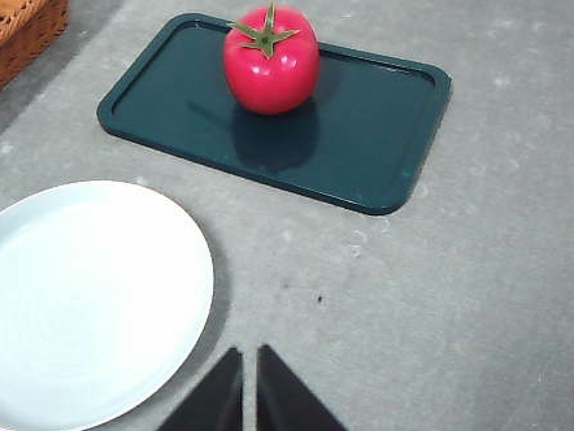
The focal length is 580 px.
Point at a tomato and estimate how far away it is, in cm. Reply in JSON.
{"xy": [269, 52], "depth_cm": 43.6}
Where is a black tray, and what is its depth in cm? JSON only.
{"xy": [349, 149], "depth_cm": 45.3}
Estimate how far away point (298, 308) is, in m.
0.383
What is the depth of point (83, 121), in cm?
50.1
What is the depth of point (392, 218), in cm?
41.8
